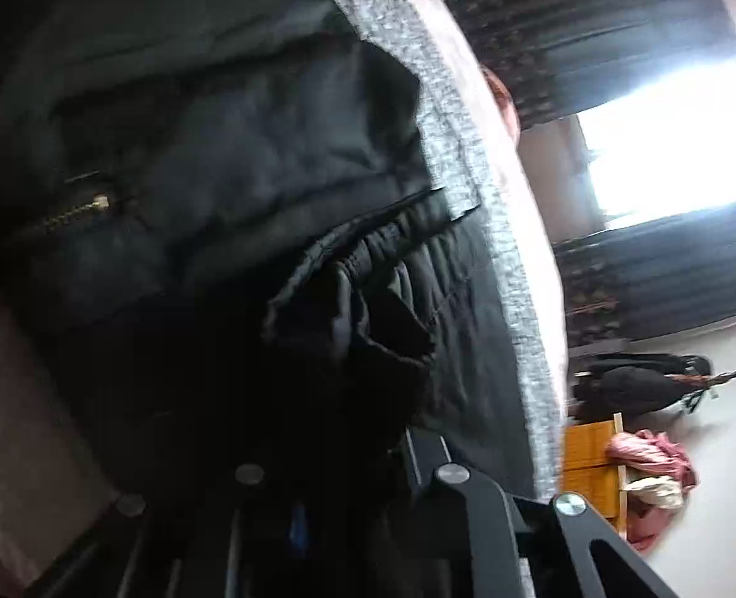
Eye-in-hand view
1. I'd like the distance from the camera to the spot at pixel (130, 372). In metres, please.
0.098 metres
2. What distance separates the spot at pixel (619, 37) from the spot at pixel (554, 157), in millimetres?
1315 millimetres
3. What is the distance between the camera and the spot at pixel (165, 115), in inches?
4.5 inches
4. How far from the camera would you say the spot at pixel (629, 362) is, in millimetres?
2417 millimetres
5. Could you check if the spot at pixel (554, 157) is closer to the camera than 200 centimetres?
no
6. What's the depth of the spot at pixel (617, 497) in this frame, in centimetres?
165.0 centimetres
